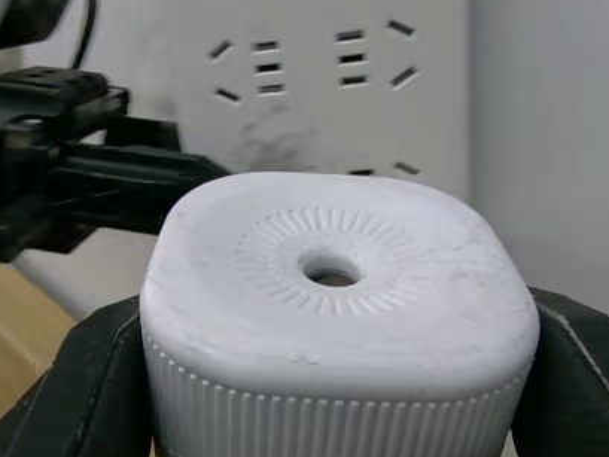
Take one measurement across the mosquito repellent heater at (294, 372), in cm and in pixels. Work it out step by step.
Actual span: about 4.9 cm
Endpoints: (146, 365), (524, 383)
Span in the image = sqrt((524 - 146)^2 + (383 - 365)^2) = 378 px
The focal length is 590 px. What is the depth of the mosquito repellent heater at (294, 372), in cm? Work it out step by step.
Distance from the camera = focal length * actual span / span in the image = 590 * 4.9 / 378 = 7.6 cm
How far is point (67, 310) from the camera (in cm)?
52.8
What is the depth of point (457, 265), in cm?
8.8
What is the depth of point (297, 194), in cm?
10.8
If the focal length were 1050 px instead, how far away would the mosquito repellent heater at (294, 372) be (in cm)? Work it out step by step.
Distance from the camera = focal length * actual span / span in the image = 1050 * 4.9 / 378 = 13.6 cm
